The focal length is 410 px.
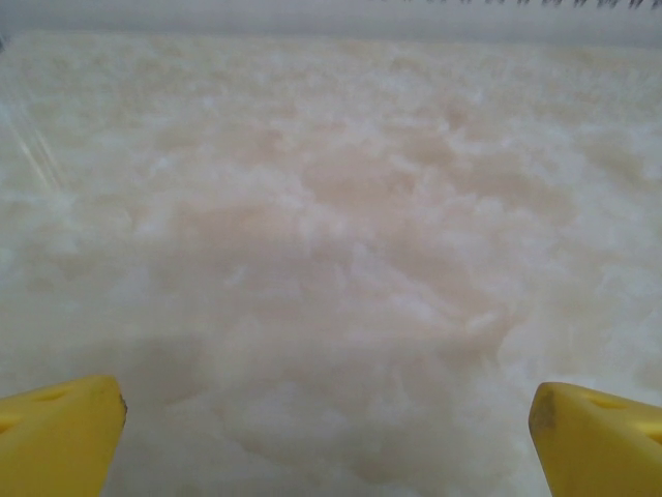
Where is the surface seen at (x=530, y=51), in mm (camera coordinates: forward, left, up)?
(415, -213, 207)

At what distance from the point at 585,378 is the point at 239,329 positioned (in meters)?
0.152

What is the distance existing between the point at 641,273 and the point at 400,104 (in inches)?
7.96

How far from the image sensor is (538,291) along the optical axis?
0.203 meters

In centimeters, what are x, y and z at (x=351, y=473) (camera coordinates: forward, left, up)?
(14.4, -1.0, -7.9)

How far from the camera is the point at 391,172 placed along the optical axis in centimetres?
26.4

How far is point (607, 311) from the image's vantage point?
0.197 meters

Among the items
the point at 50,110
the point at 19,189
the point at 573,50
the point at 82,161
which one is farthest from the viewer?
the point at 573,50

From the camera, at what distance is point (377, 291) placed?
0.199 metres

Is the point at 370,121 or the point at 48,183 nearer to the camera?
the point at 48,183

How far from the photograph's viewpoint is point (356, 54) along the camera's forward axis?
0.386 metres

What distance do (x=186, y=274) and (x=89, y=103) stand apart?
19.7 cm

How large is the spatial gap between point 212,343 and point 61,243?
104 millimetres

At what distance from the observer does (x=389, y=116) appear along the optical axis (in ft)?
1.023

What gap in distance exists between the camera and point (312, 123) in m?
0.300

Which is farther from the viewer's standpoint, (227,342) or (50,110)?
(50,110)

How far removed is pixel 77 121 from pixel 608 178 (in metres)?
0.371

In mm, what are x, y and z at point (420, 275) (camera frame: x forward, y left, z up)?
(207, -49, -12)

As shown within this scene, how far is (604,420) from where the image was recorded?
0.070 meters

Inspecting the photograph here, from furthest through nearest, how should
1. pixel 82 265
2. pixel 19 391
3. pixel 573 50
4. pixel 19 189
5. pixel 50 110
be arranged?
1. pixel 573 50
2. pixel 50 110
3. pixel 19 189
4. pixel 82 265
5. pixel 19 391

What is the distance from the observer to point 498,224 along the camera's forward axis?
0.772ft

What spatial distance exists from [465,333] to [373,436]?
2.54 inches

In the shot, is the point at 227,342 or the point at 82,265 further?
the point at 82,265
